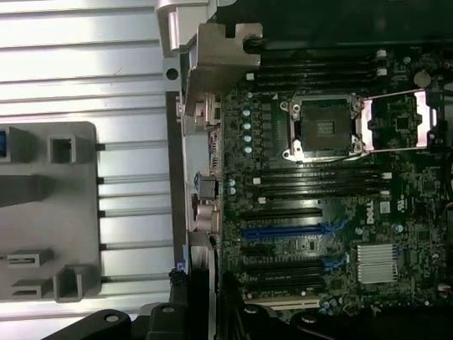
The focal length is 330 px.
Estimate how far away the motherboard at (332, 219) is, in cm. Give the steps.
True span ≈ 30.2 cm
Edge pixels: (327, 51), (335, 313)
Apparent span = √((335 − 327)² + (313 − 51)²) = 262 px
Distance from the camera = focal length × true span / apparent span = 330 × 30.2 / 262 = 38.0 cm
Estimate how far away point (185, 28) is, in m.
0.23
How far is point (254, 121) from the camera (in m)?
0.37
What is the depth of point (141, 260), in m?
0.40
